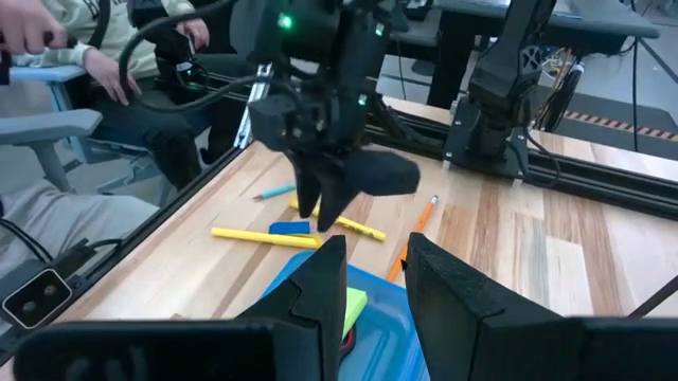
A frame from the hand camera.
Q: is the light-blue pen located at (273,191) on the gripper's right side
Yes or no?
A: no
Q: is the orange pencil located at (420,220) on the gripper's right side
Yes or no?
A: yes
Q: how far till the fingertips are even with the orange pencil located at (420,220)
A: 32.6 centimeters forward.
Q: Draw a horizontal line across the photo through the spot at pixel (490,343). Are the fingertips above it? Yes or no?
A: Yes.
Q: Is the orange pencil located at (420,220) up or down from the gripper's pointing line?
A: The gripper should go down.
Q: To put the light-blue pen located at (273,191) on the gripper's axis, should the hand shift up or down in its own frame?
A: The gripper should go down.
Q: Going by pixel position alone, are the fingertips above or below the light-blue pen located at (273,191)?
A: The fingertips appear below the light-blue pen located at (273,191) in the 2D image.
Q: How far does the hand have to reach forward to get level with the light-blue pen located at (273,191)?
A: That'd be 36.0 centimeters.
